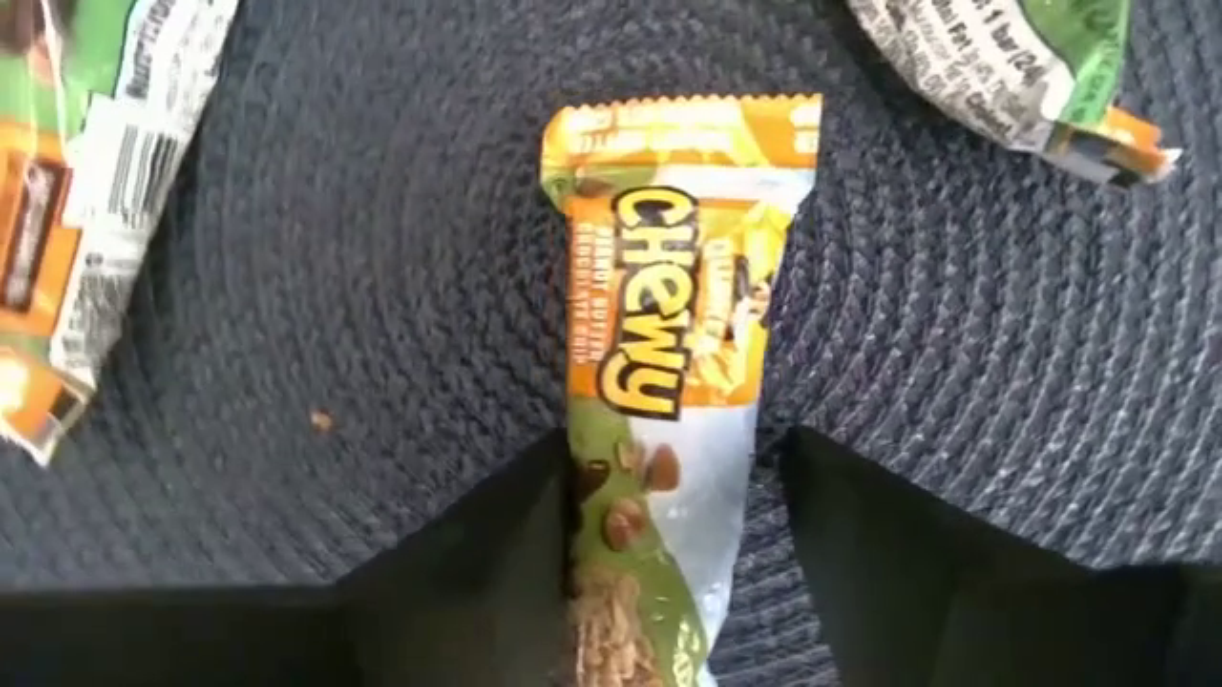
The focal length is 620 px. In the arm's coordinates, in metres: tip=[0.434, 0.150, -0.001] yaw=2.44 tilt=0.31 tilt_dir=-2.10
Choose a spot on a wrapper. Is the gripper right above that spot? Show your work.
Wrapper: at (676, 174)
Spot straight below the gripper: (678, 451)
Error right in the picture ≈ -0.001 m
Error up in the picture ≈ 0.045 m
Picture right, in the arm's axes = (cos(yaw), sin(yaw)) = (cos(2.44), sin(2.44)) = (-0.764, 0.645)
Picture up, in the arm's axes = (-sin(yaw), cos(yaw)) = (-0.645, -0.764)
Move = error right · picture right + error up · picture up = -0.001 · (-0.764, 0.645) + 0.045 · (-0.645, -0.764) = (-0.028, -0.035) m
Target = tip + move = (0.434, 0.150) + (-0.028, -0.035) = (0.406, 0.115) m
Distance to move = √((-0.028)² + (-0.035)²) = 0.045 m
Lined up (within 0.02 m)? 0.045 ≥ 0.02, so no
